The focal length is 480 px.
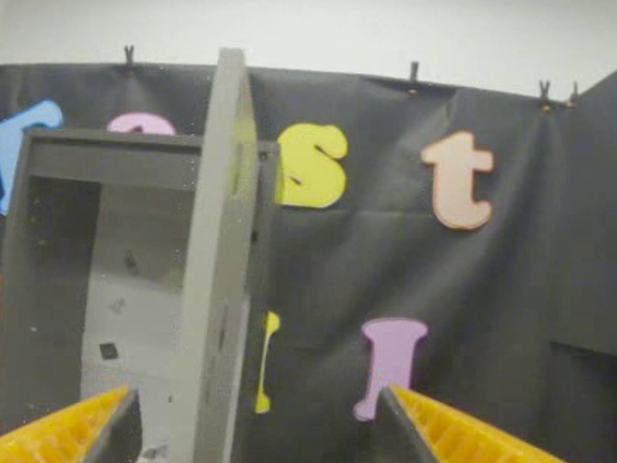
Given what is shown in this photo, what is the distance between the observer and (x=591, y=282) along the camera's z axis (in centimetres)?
101.6

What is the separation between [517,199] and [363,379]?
664 millimetres

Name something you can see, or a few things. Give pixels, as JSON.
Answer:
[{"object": "grey shoe cabinet", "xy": [56, 291]}]

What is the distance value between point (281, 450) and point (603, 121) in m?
1.26

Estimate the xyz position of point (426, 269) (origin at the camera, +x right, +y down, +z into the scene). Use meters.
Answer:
(0.298, 0.109, 1.180)

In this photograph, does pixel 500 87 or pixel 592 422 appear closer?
pixel 592 422

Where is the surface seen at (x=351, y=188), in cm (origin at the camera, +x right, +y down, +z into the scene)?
(11.1, -12.3, 121.3)

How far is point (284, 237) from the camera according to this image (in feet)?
3.90

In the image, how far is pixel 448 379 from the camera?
113.0 centimetres

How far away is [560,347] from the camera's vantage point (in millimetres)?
1101

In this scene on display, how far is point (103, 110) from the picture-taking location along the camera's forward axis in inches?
47.02

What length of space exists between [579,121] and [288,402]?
45.29 inches

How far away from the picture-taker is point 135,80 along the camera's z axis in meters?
1.21

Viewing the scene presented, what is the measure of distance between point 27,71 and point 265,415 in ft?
4.35

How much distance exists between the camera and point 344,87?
1265 mm

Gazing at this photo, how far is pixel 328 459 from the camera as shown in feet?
3.59
